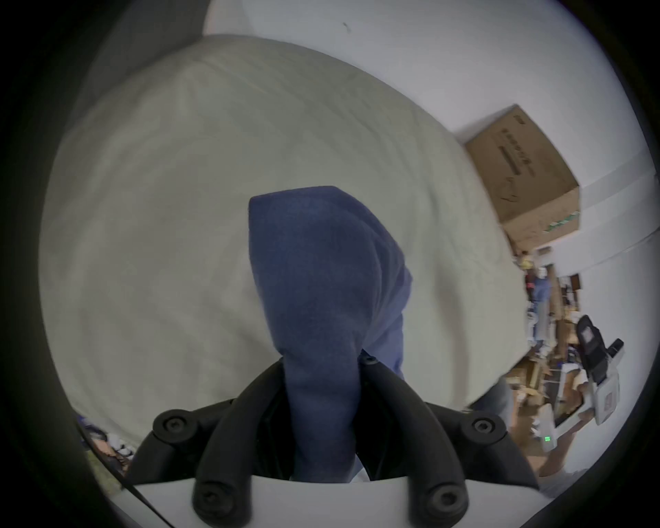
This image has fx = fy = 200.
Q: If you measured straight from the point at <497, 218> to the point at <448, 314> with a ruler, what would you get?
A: Around 752 mm
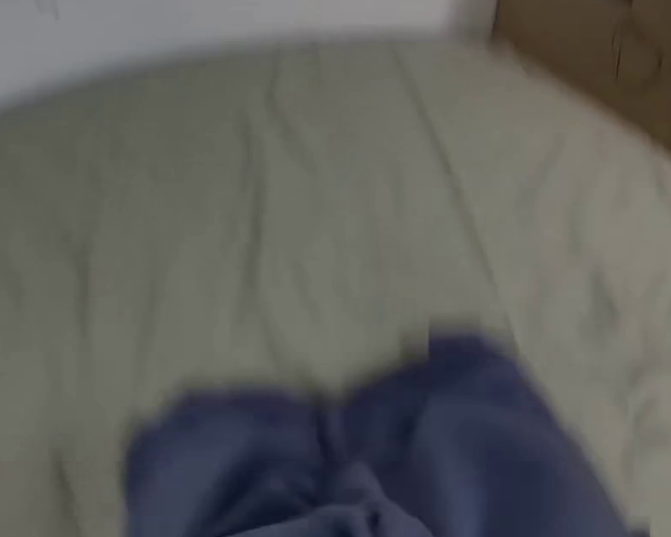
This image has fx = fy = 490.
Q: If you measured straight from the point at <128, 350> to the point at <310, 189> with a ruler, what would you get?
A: Around 231 mm
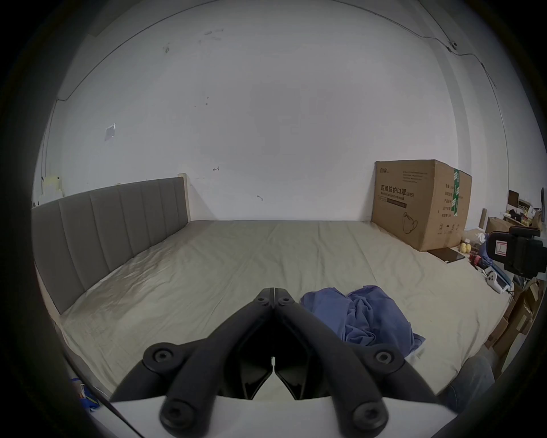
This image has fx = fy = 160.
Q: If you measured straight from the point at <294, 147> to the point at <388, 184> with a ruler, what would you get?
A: Around 723 mm
